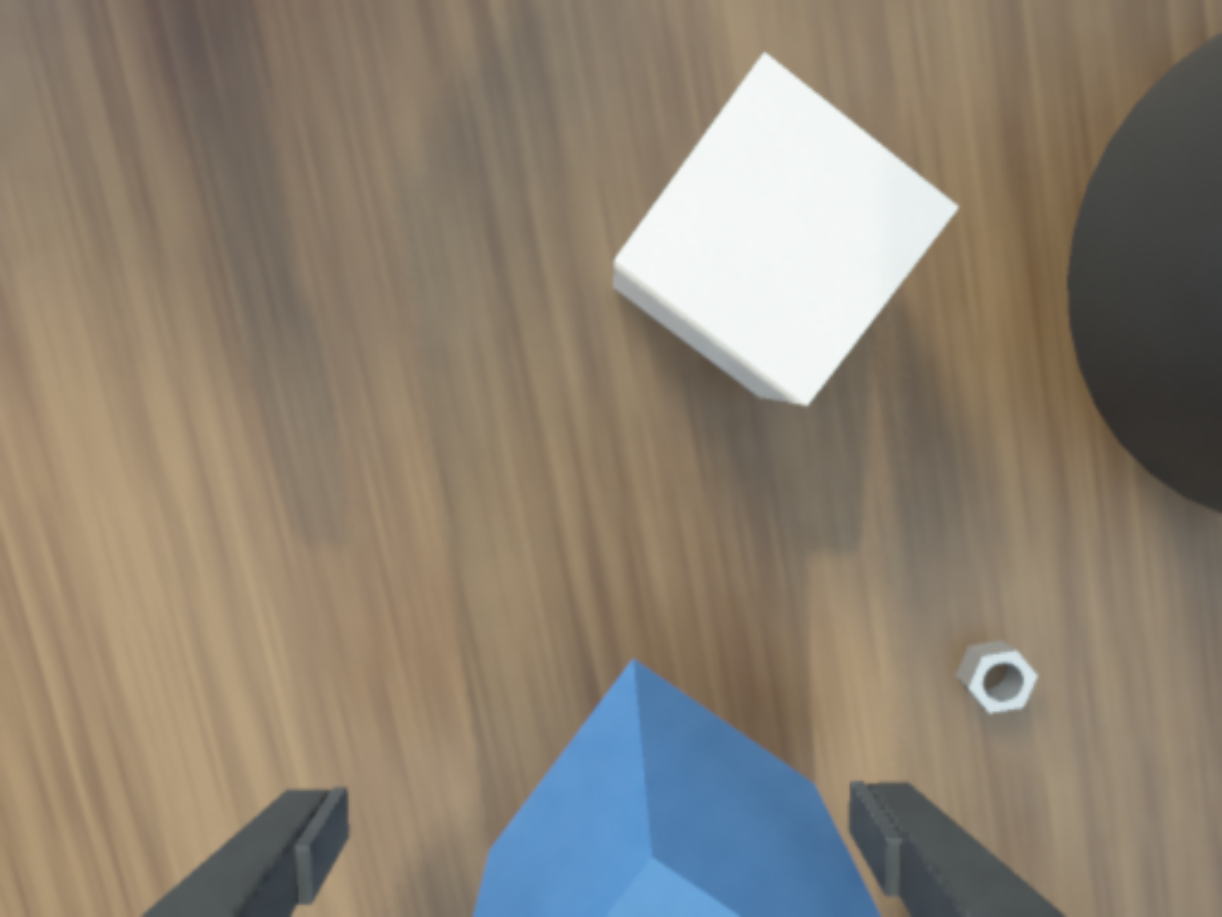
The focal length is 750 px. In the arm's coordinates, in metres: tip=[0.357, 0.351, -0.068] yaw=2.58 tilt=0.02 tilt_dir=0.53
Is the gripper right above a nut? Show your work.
Nut: pixel (1008, 688)
Where the gripper would land: (601, 746)
Gap right in the image ≈ 0.068 m
Gap up in the image ≈ 0.011 m
Image right, in the arm's axes = (cos(yaw), sin(yaw)) = (cos(2.58), sin(2.58)) = (-0.846, 0.533)
Image up, in the arm's axes = (-sin(yaw), cos(yaw)) = (-0.533, -0.846)
Move = gap right · image right + gap up · image up = 0.068 · (-0.846, 0.533) + 0.011 · (-0.533, -0.846) = (-0.063, 0.027) m
New position = tip + move = (0.357, 0.351) + (-0.063, 0.027) = (0.294, 0.378) m
Length of the move = √((-0.063)² + 0.027²) = 0.069 m
Lined up (within 0.02 m)? 0.069 ≥ 0.02, so no
